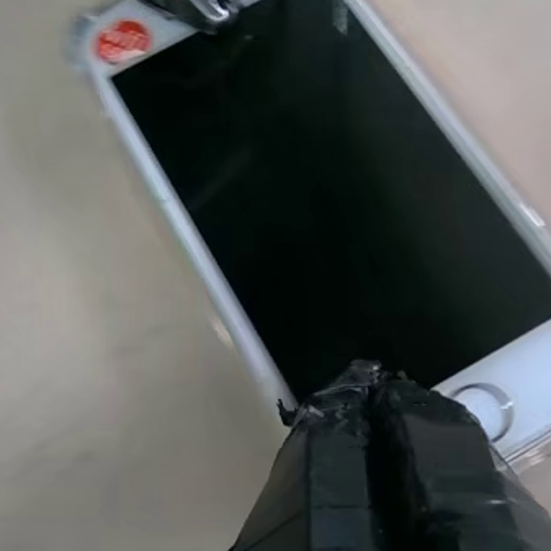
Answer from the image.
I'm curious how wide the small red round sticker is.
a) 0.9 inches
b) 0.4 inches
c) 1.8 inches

b) 0.4 inches

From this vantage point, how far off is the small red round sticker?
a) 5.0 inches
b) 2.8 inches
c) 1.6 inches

a) 5.0 inches

